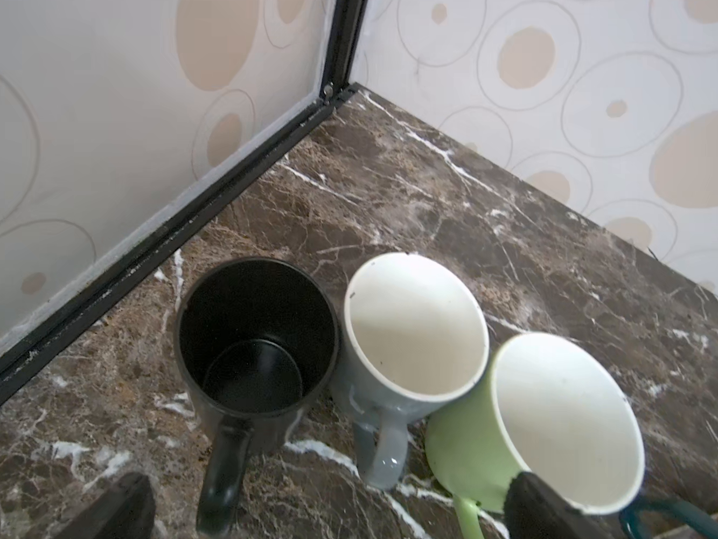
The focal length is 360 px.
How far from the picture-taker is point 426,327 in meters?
0.235

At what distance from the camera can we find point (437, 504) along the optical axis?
243 mm

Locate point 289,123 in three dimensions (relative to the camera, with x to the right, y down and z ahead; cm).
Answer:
(-9.6, -18.3, 49.3)

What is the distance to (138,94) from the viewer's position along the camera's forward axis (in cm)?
26.7

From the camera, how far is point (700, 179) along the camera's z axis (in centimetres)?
44.2

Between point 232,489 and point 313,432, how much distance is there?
3.99 inches

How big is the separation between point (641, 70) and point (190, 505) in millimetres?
545

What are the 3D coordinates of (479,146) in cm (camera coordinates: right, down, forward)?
(16.1, -15.4, 51.9)

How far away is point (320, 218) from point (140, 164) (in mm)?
163

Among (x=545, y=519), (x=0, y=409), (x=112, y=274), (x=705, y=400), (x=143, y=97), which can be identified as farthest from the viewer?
(x=705, y=400)

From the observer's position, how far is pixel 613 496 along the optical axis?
0.567ft

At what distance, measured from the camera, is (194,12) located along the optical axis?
28.0 centimetres

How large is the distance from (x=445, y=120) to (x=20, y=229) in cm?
47.9

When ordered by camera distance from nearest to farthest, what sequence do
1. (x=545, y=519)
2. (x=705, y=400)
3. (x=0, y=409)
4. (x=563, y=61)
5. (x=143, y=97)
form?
1. (x=545, y=519)
2. (x=0, y=409)
3. (x=143, y=97)
4. (x=705, y=400)
5. (x=563, y=61)

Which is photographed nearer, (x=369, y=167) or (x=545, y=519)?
(x=545, y=519)

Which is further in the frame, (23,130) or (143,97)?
(143,97)

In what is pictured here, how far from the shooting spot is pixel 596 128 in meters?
0.454

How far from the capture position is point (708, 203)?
45.1cm

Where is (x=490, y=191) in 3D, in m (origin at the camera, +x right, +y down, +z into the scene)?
(0.154, -0.086, 0.453)

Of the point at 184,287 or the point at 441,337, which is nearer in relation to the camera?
the point at 441,337

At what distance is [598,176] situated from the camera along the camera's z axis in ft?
1.576

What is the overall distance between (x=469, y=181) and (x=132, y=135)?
14.05 inches

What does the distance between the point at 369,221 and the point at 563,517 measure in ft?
1.012
